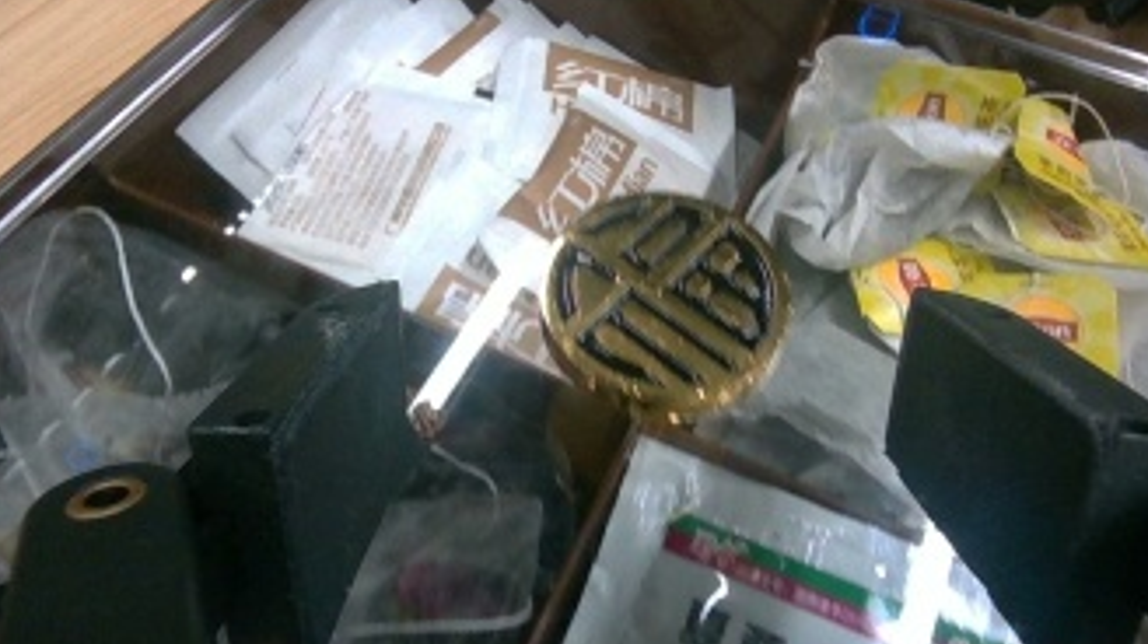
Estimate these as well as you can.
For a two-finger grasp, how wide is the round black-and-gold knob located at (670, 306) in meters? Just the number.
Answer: 0.032
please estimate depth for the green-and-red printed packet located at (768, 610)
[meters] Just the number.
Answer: 0.116
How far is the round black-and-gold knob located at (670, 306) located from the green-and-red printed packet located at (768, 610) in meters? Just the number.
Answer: 0.054
